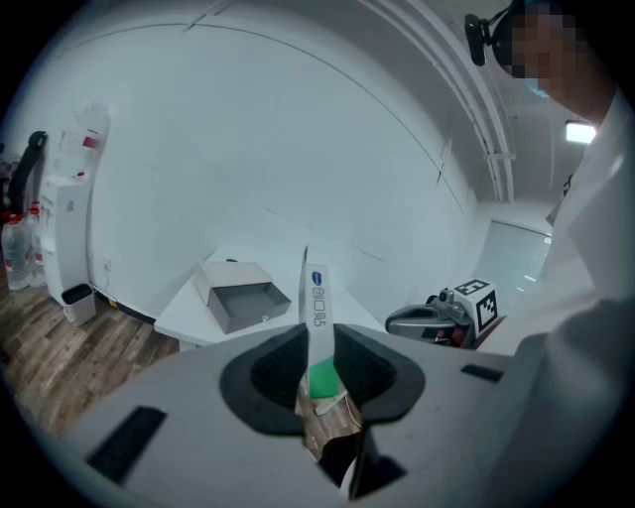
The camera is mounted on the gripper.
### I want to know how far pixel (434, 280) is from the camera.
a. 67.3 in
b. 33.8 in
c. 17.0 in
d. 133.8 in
a

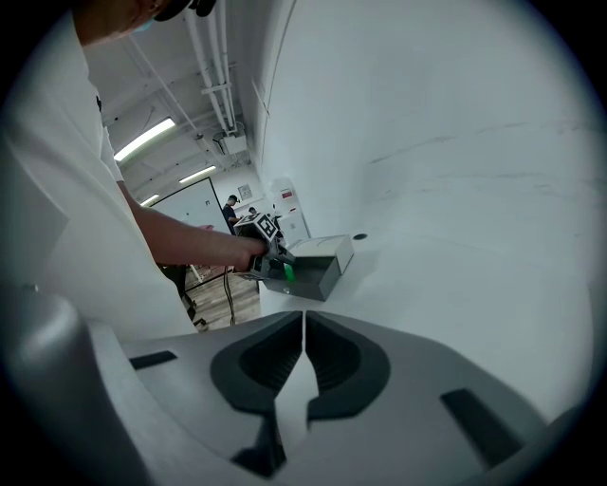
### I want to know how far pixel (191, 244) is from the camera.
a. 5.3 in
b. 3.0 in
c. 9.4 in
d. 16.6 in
c

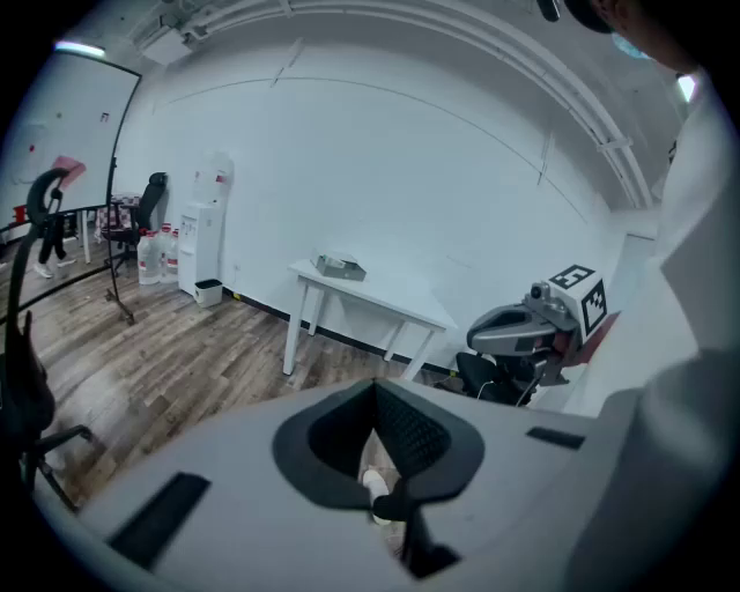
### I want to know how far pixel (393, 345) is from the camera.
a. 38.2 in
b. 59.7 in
b

